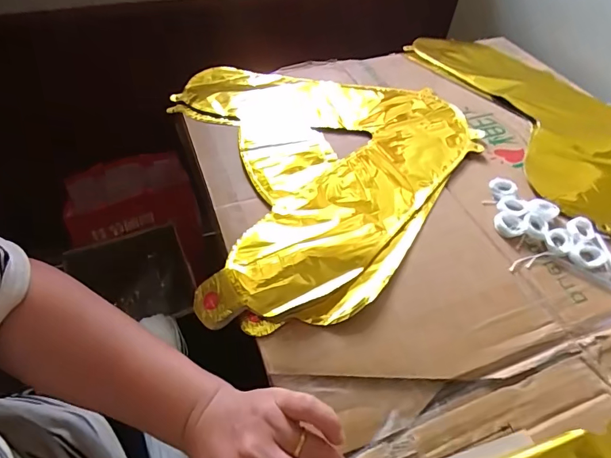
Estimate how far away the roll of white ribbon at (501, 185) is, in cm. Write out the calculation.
Edge pixels: (488, 186), (517, 186)
Actual span ≈ 3.1 cm
Span in pixels = 517 − 488 = 29 px
Focal length ≈ 420 px
Depth = focal length × actual span / span in pixels = 420 × 3.1 / 29 = 44.9 cm
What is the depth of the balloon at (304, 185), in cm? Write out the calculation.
Edge pixels: (168, 111), (462, 113)
Actual span ≈ 34.7 cm
Span in pixels = √((462 − 168)² + (113 − 111)²) = 294 px
Depth = focal length × actual span / span in pixels = 420 × 34.7 / 294 = 49.6 cm
